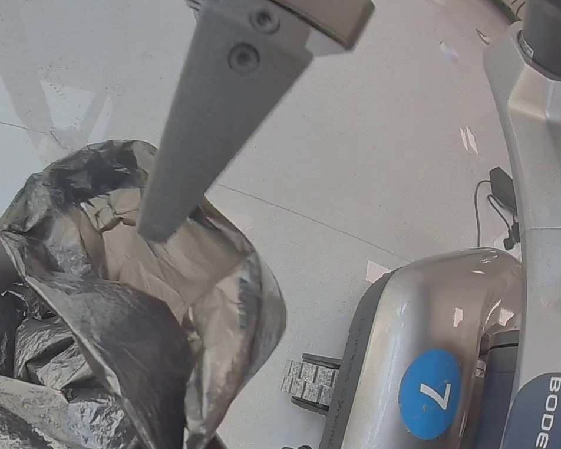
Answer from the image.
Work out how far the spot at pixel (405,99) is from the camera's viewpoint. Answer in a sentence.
Seen from the camera, the spot at pixel (405,99) lies at a depth of 858 millimetres.
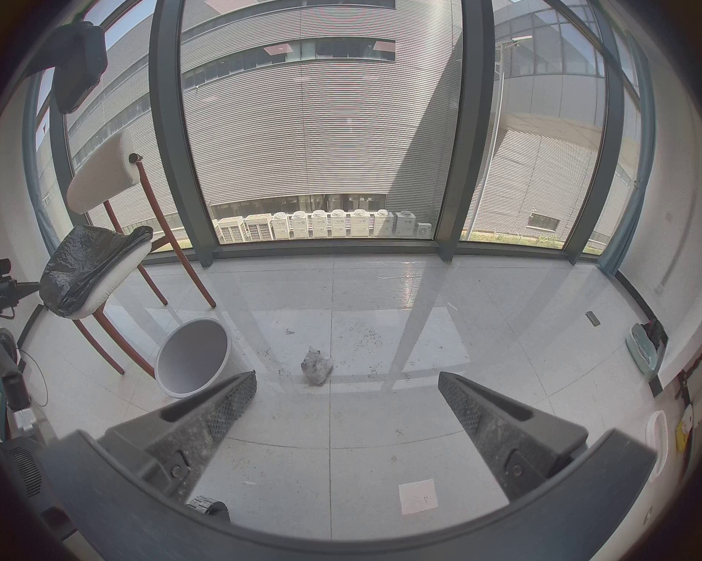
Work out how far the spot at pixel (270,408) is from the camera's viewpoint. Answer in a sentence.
Seen from the camera, the spot at pixel (270,408) lies at a depth of 455 millimetres.
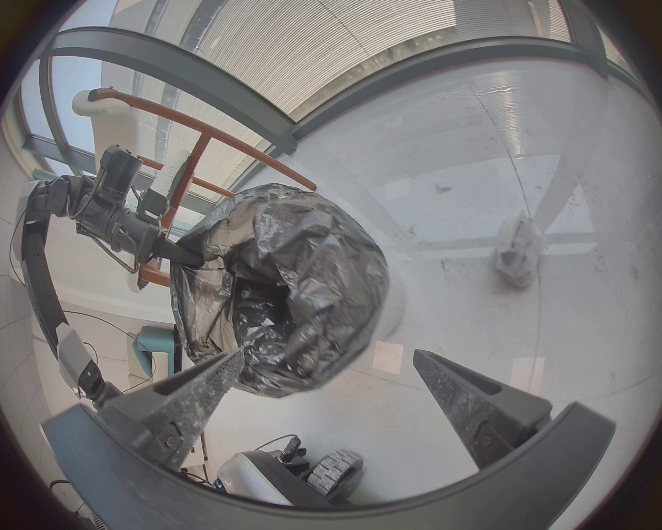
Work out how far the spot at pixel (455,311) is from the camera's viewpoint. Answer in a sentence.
Seen from the camera, the spot at pixel (455,311) lies at a depth of 265 millimetres.
